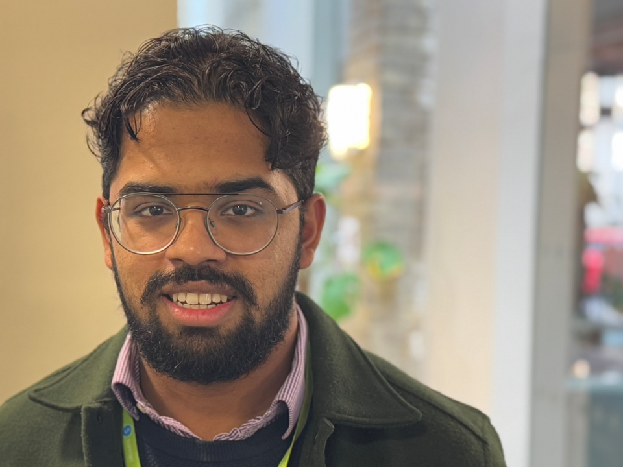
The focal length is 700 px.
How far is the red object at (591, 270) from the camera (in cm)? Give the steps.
Opposite edges: (593, 247), (593, 294)
Real size ≈ 18.2 cm
Size in pixels = 294 − 247 = 47 px
Distance from the camera = focal length × real size ÷ size in pixels = 700 × 18.2 ÷ 47 = 271.1 cm
